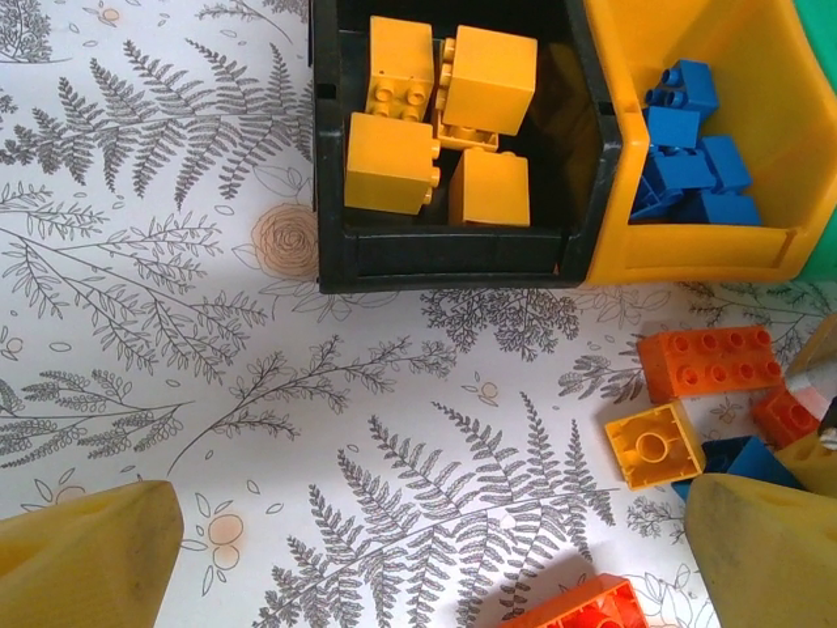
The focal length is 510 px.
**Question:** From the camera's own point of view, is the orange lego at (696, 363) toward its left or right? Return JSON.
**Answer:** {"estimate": "right"}

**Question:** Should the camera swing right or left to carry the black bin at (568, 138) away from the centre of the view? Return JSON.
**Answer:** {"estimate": "left"}

